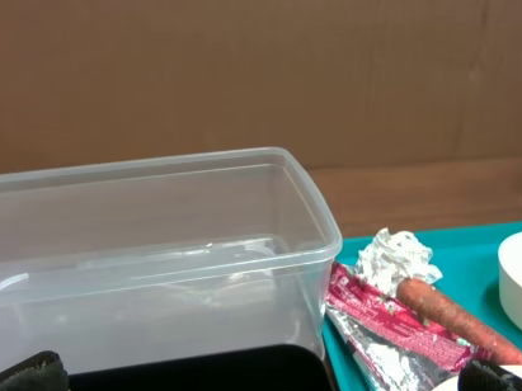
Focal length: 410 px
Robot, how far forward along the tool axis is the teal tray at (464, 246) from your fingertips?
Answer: About 0.305 metres.
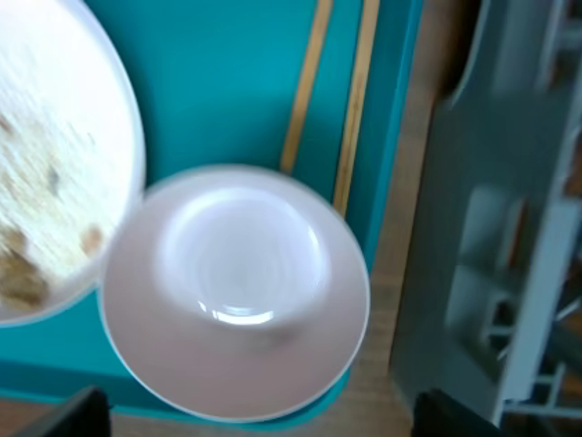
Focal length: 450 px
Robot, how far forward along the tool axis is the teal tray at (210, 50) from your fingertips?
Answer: About 0.163 metres.
